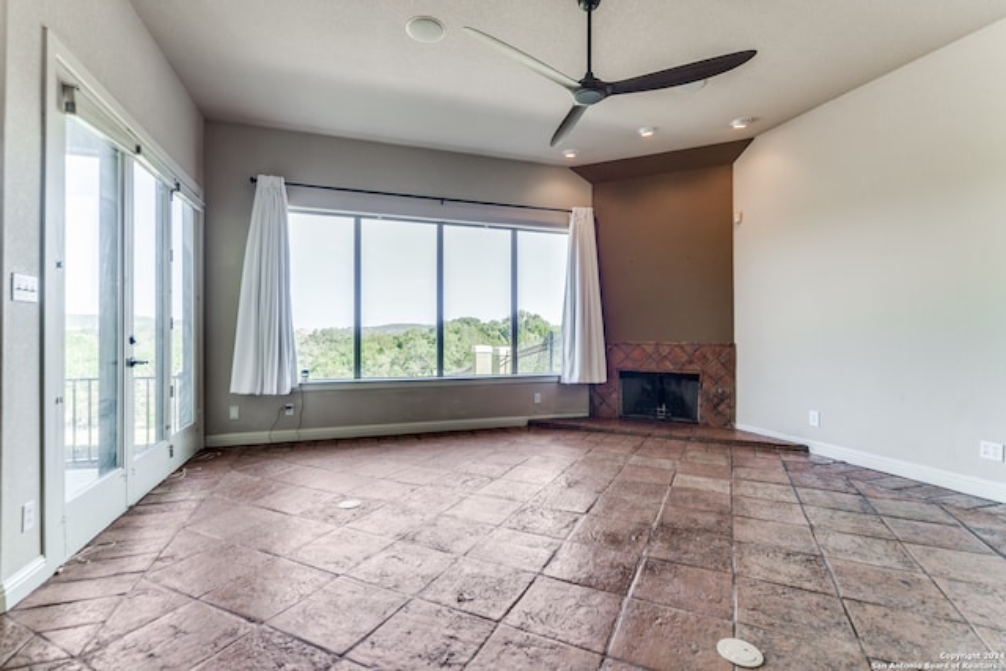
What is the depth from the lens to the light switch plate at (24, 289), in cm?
192.0
